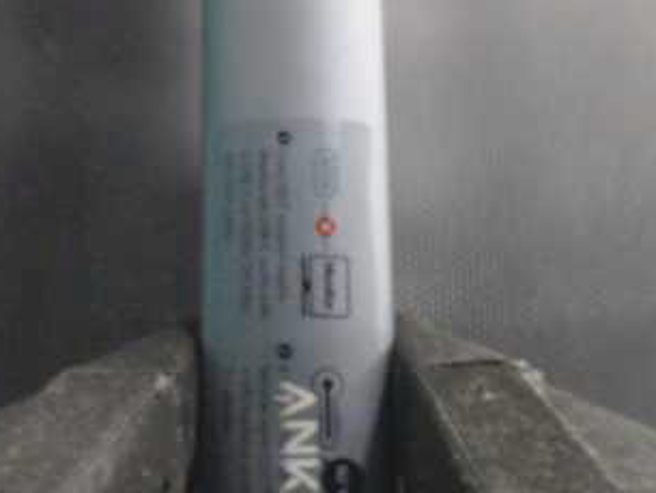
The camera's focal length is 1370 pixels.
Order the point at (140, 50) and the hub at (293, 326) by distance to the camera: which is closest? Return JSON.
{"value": "hub at (293, 326)"}
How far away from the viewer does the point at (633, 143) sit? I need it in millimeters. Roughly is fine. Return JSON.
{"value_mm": 179}
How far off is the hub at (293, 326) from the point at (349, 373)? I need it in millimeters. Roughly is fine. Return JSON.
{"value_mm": 8}
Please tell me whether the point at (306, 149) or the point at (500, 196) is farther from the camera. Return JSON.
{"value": "point at (500, 196)"}
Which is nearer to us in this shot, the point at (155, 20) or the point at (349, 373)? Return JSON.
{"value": "point at (349, 373)"}
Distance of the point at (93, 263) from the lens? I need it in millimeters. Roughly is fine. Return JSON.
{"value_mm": 166}
